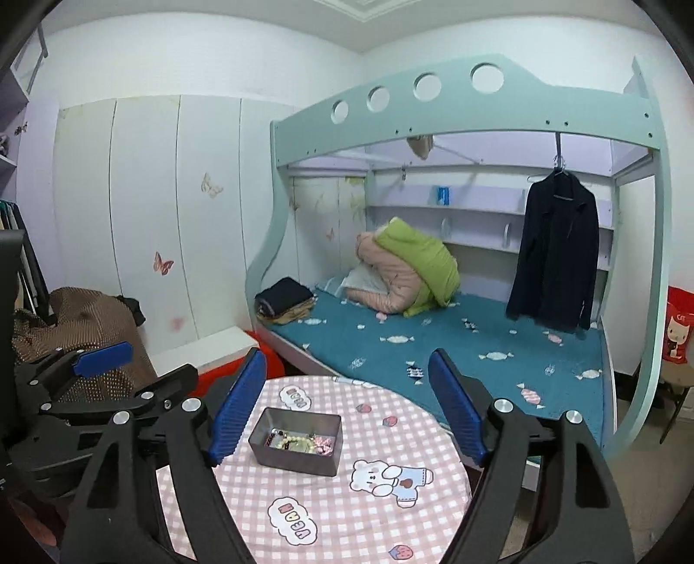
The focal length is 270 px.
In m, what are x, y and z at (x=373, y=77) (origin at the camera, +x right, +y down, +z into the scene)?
(0.240, -1.812, 1.854)

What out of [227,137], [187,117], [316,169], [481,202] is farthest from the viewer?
[316,169]

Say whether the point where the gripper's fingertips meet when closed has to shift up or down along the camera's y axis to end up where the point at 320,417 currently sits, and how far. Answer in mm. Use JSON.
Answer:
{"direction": "down", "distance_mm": 200}

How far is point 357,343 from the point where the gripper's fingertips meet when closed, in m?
1.191

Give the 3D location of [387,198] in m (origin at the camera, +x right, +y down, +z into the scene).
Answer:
(0.331, -0.688, 2.099)

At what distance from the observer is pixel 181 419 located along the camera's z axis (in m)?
0.068

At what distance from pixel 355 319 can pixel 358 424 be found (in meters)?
1.069

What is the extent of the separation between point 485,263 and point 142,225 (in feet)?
6.922

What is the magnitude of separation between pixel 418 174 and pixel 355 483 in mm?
1969

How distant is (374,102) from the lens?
37.51 inches

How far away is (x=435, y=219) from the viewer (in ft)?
6.018

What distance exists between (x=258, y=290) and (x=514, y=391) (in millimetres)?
1502

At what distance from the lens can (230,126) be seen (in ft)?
4.217

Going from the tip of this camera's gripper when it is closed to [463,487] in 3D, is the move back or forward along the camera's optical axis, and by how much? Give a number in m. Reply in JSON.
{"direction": "forward", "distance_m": 0.173}

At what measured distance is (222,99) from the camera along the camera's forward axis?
118.9 centimetres

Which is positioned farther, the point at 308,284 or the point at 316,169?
the point at 308,284

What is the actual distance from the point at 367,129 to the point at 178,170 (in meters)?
1.007

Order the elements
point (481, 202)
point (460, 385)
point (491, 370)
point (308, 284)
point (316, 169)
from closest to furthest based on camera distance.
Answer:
point (460, 385) → point (491, 370) → point (481, 202) → point (316, 169) → point (308, 284)

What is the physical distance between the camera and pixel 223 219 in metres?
1.410

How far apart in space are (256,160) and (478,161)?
1.408 m

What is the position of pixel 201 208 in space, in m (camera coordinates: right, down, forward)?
(-0.809, -0.415, 1.302)

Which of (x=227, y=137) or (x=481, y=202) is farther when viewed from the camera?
(x=481, y=202)

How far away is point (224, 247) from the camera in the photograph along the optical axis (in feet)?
4.742

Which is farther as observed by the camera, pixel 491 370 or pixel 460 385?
pixel 491 370

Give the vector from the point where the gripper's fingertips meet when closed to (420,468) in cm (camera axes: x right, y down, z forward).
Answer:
(12.2, 27.5, 22.9)

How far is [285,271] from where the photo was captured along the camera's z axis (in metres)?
1.779

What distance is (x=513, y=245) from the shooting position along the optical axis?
1.456m
